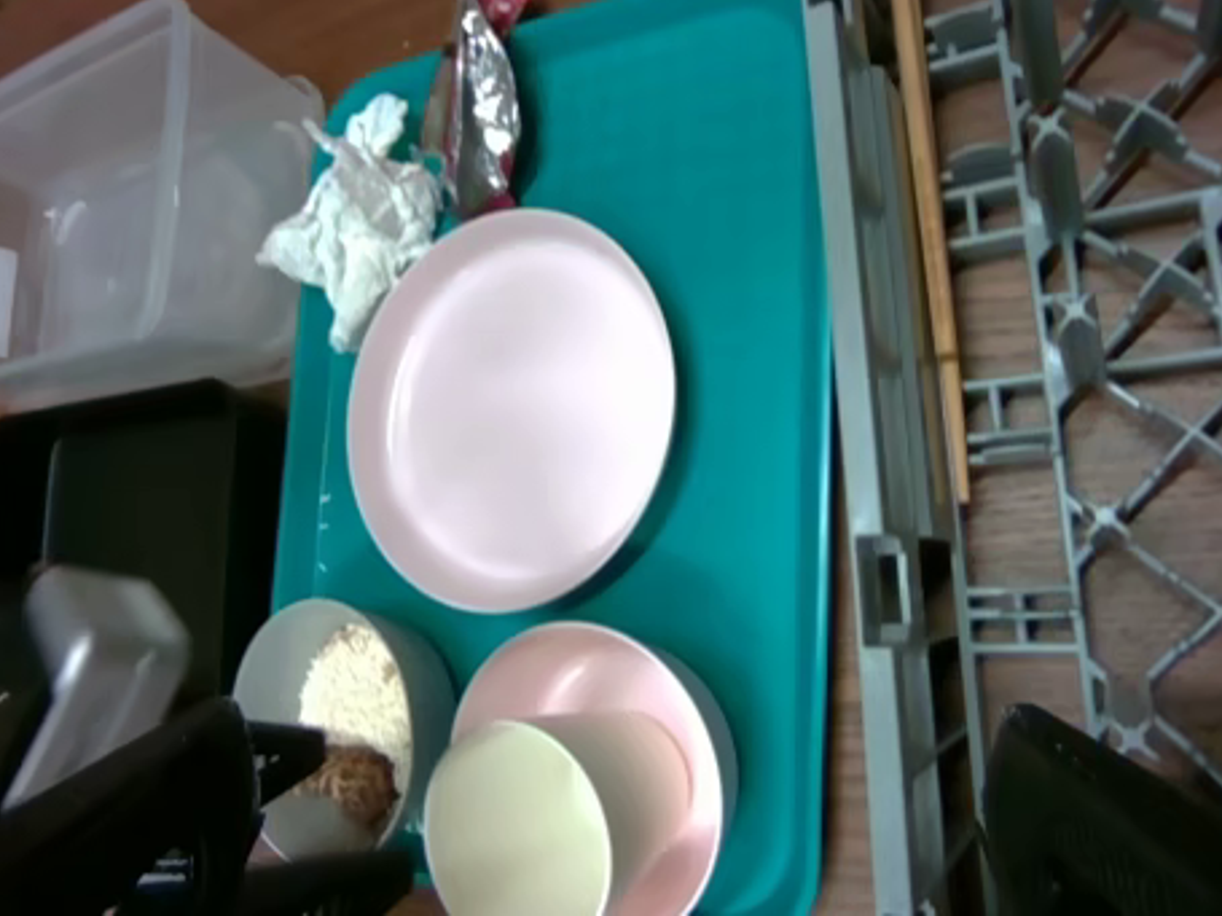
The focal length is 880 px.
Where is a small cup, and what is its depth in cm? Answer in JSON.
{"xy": [559, 791], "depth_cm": 27.8}
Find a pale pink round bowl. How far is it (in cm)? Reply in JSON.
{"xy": [573, 664], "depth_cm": 35.0}
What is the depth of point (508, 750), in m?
0.288
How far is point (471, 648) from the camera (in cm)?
41.3
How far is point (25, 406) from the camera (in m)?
0.592
